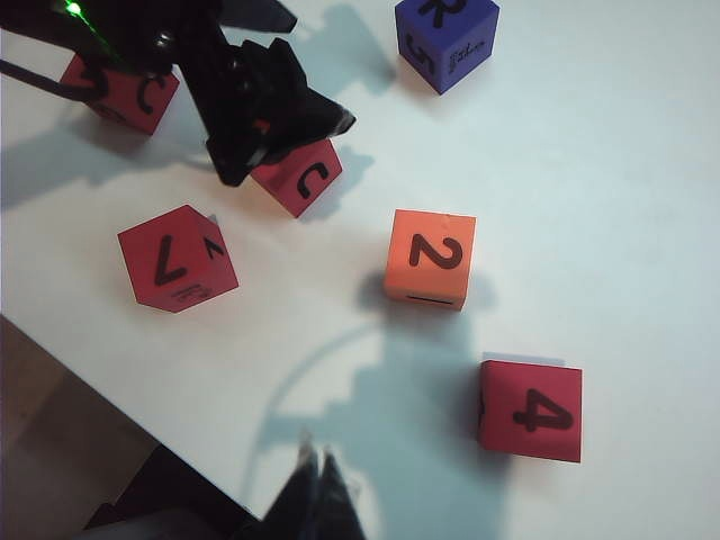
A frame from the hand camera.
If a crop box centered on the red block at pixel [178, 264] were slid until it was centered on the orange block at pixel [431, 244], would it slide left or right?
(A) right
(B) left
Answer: A
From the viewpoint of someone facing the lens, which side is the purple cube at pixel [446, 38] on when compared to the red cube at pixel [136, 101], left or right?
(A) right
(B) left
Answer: B
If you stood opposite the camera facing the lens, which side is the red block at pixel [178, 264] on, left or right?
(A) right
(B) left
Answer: A
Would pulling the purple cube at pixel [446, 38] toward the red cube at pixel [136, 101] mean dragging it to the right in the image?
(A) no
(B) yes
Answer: A
